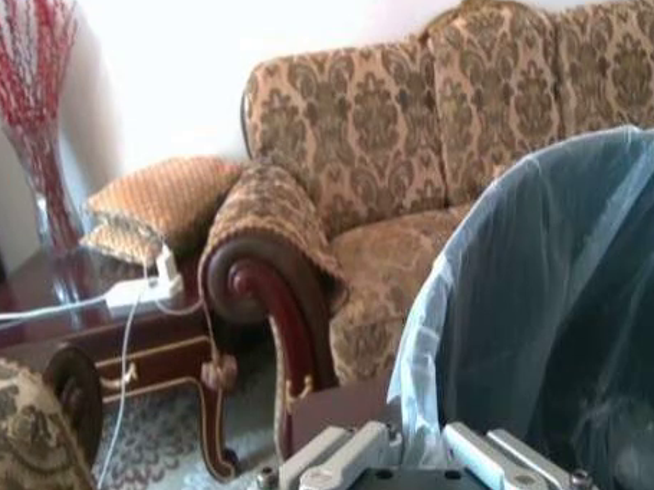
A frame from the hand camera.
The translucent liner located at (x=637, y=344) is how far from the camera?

Around 0.28 meters.

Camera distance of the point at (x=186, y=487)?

1.59 meters or so.

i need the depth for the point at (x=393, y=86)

It's 1.83 meters away.

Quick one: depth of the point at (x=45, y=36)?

Roughly 1.94 meters.

